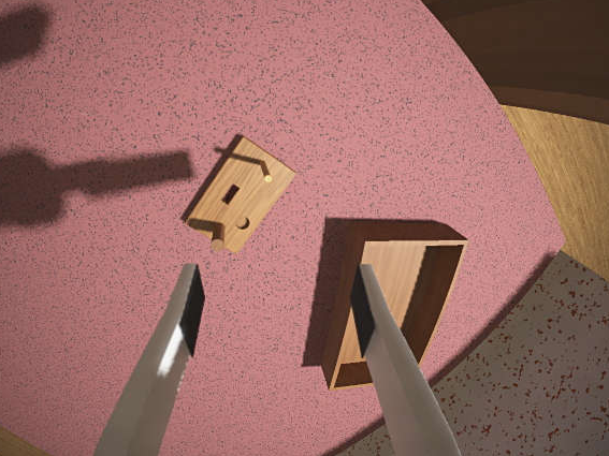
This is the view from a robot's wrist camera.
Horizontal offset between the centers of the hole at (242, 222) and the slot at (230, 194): 28 millimetres
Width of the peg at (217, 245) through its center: 10 millimetres
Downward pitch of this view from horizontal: 64°
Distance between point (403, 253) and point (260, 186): 164 millimetres
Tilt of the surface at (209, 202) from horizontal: 0°
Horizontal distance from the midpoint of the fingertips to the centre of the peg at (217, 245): 44 millimetres
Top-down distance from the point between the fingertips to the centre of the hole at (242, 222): 28 millimetres
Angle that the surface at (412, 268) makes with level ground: 0°
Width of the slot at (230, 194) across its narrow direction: 7 millimetres
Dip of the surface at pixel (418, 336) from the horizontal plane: 90°
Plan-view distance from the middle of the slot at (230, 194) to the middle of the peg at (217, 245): 32 millimetres
